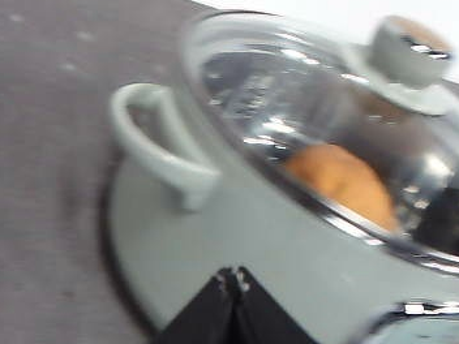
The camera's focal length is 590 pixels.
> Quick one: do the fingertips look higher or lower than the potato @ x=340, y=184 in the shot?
lower
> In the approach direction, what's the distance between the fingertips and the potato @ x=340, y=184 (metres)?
0.211
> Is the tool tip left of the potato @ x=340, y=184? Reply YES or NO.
YES
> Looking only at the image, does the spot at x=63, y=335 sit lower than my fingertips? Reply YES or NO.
YES
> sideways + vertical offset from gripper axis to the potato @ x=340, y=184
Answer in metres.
right by 0.064; down by 0.061
